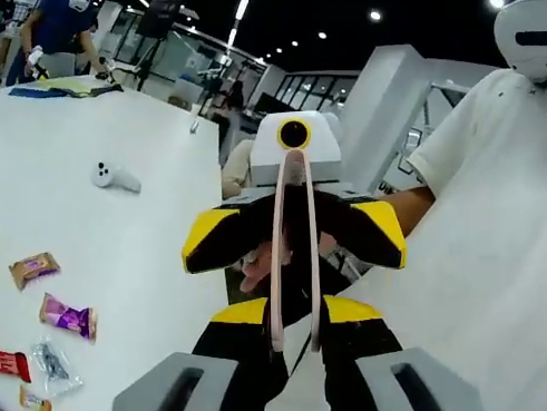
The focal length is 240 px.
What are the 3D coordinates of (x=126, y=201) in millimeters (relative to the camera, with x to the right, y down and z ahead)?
(-333, -4, 459)

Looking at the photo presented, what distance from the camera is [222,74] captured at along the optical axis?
4.48m

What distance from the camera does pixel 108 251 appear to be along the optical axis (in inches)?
12.87

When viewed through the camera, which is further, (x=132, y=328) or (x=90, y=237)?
(x=90, y=237)

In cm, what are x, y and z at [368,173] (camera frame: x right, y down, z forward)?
(103.7, -34.6, 242.3)

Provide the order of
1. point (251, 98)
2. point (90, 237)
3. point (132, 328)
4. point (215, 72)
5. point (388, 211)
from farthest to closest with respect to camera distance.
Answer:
1. point (251, 98)
2. point (215, 72)
3. point (90, 237)
4. point (132, 328)
5. point (388, 211)

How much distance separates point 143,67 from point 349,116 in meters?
2.35

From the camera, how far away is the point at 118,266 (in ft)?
1.03

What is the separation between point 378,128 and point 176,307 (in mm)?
2526

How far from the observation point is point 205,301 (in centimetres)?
36.2

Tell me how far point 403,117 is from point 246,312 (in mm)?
2767

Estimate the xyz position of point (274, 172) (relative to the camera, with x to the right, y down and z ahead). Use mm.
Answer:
(1, -27, 192)

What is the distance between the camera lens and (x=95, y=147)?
0.55 metres

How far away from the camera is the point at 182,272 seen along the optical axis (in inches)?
15.28

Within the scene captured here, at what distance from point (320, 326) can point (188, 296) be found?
320 millimetres

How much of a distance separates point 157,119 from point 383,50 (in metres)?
2.89

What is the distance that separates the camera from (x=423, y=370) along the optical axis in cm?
4.6

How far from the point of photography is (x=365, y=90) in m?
2.48

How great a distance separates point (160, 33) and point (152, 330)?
1905 mm

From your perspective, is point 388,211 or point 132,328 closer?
point 388,211

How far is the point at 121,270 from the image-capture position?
0.32 m

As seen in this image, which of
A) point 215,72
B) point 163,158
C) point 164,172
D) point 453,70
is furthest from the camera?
point 215,72

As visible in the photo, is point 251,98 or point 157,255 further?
point 251,98
